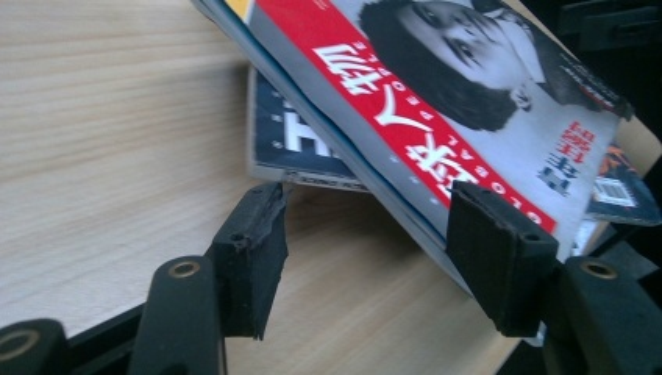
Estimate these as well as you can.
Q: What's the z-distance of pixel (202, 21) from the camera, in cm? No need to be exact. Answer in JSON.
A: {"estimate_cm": 22}
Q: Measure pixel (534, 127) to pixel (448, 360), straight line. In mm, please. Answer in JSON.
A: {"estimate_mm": 141}
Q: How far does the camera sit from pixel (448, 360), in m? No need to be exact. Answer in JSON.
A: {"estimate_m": 0.18}
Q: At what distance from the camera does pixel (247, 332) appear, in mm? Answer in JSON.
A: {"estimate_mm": 73}
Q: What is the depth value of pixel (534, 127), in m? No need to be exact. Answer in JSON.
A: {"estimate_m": 0.20}
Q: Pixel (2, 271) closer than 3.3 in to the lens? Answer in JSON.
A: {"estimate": false}
